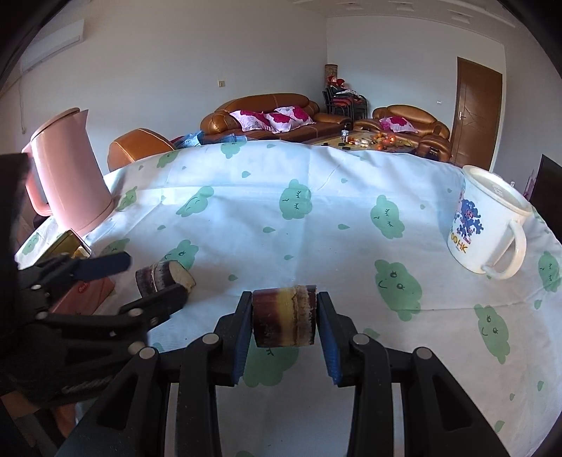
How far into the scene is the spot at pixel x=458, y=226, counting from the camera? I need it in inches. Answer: 7.1
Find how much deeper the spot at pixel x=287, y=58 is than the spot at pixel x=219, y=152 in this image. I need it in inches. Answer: 89.7
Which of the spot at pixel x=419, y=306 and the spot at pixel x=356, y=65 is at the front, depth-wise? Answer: spot at pixel x=419, y=306
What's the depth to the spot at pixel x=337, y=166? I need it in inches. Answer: 11.0
